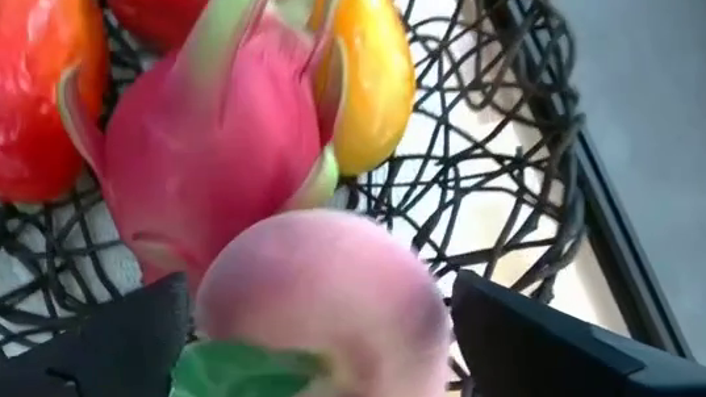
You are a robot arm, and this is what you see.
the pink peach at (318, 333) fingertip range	1 cm
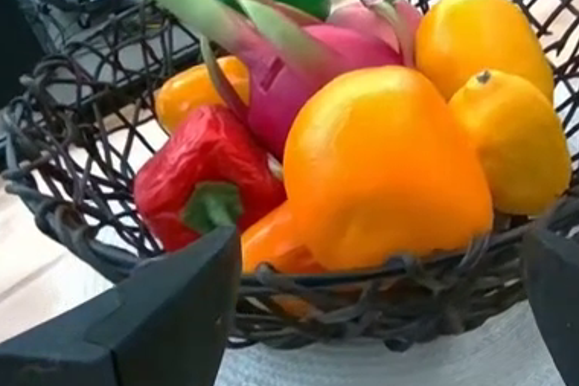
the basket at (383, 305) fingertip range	5 cm
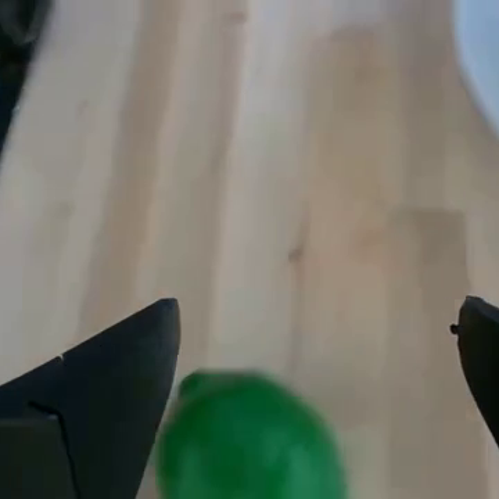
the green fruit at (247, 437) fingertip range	7 cm
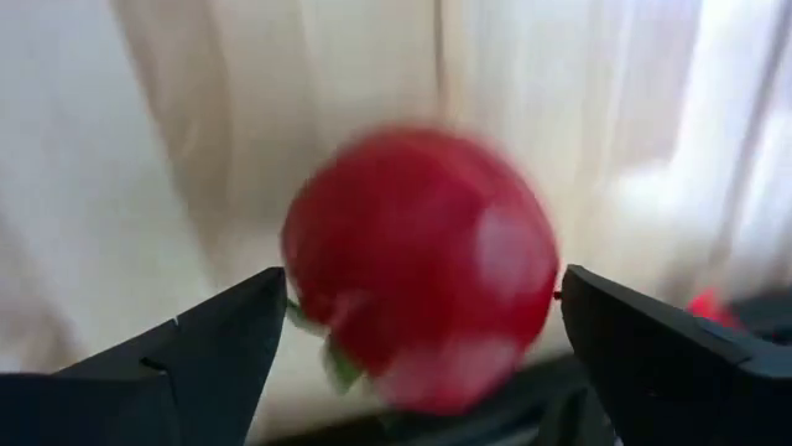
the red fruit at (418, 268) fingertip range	3 cm
